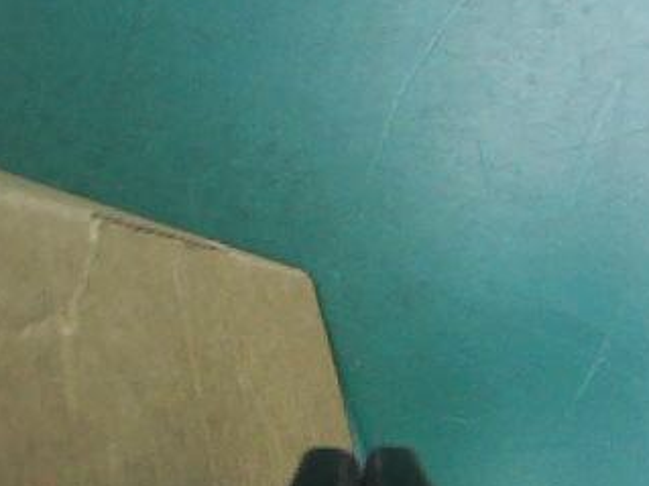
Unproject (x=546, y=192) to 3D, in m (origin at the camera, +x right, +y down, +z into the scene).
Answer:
(0.054, -0.012, 0.243)

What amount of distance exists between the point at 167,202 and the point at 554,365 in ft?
0.357

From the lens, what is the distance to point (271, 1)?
0.260m

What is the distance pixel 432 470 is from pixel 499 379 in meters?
0.029

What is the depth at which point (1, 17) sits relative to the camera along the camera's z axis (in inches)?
11.02

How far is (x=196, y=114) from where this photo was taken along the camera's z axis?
0.872ft

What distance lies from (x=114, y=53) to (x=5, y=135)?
0.039m

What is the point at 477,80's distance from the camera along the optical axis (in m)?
0.247

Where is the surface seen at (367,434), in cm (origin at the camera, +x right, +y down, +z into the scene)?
(1.1, 4.9, 25.5)

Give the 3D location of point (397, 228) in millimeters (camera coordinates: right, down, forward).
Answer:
(18, -4, 253)

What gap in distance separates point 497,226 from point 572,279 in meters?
0.022

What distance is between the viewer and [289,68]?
0.850 feet

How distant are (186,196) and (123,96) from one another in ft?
0.105

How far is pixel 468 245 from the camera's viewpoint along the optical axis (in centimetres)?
24.8

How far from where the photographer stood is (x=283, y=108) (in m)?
0.260

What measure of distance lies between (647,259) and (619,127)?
0.032m

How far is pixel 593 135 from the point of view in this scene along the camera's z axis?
240 millimetres

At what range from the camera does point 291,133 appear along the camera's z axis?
10.21 inches
